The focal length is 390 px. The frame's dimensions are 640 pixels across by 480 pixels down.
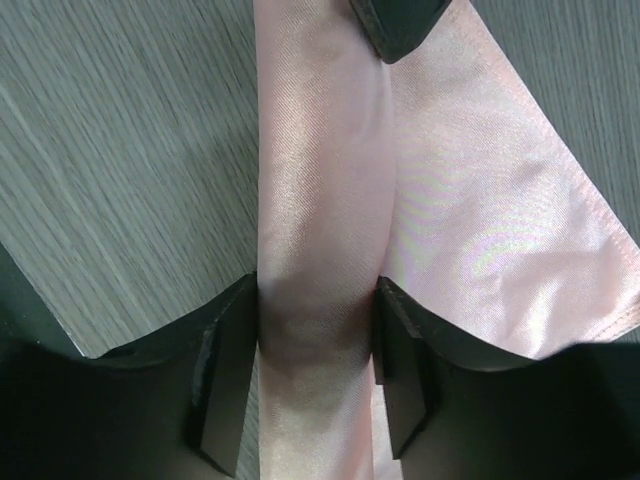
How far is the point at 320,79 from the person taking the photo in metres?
0.11

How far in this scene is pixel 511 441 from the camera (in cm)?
4.8

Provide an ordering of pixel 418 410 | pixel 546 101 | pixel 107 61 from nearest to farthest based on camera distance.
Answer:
pixel 418 410
pixel 107 61
pixel 546 101

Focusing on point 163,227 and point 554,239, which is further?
point 554,239

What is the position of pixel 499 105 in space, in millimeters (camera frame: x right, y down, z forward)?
(66, -50, 145)

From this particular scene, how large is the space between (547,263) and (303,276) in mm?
111

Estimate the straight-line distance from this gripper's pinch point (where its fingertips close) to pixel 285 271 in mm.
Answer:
29

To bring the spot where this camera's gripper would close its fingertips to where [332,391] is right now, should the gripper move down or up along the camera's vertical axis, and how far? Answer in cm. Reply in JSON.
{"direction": "down", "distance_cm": 3.4}

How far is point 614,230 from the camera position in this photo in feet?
0.55

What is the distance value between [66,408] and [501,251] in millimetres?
158

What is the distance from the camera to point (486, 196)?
0.505ft

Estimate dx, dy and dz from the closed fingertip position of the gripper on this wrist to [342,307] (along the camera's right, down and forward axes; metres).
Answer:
(0.010, 0.004, -0.023)

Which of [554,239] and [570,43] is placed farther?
[554,239]

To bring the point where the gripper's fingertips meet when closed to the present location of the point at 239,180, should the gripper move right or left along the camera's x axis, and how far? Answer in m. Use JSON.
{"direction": "left", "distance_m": 0.027}

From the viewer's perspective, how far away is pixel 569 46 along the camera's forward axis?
0.14m

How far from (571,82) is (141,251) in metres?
0.17

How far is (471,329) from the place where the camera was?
0.559 ft

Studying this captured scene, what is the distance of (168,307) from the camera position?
150 millimetres

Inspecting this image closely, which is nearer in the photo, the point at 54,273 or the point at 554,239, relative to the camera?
the point at 54,273

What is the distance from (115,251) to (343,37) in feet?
0.35

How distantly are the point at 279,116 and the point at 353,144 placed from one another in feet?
0.08

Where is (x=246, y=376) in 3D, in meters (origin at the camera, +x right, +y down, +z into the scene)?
(-0.023, 0.043, 0.122)

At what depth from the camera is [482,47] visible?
0.14 meters

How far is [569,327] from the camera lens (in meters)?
0.18

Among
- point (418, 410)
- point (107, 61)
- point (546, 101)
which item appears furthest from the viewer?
point (546, 101)

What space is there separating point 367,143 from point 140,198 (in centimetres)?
8.1

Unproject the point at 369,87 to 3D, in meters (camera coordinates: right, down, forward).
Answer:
(0.015, -0.046, 0.118)
